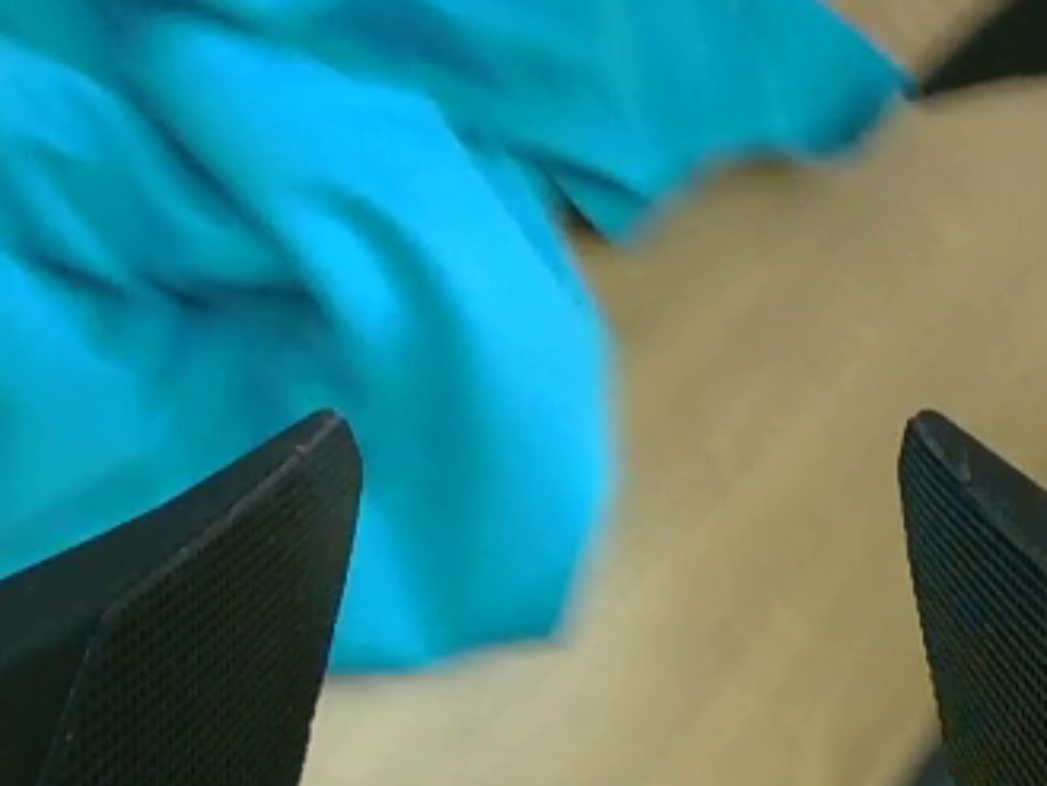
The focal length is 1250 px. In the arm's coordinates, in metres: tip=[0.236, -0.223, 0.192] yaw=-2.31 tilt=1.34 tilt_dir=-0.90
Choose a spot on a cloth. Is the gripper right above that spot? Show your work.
Cloth: pixel (138, 106)
Going straight down, the gripper lands at: (206, 622)
Error right in the image ≈ -0.041 m
Error up in the image ≈ 0.102 m
Image right, in the arm's axes = (cos(yaw), sin(yaw)) = (cos(-2.31), sin(-2.31)) = (-0.674, -0.739)
Image up, in the arm's axes = (-sin(yaw), cos(yaw)) = (0.739, -0.674)
Move = error right × image right + error up × image up = -0.041 × (-0.674, -0.739) + 0.102 × (0.739, -0.674) = (0.103, -0.038) m
Target = tip + move = (0.236, -0.223) + (0.103, -0.038) = (0.339, -0.261) m
Length of the move = √(0.103² + (-0.038)²) = 0.110 m
Lined up (within 0.02 m)? 0.110 ≥ 0.02, so no
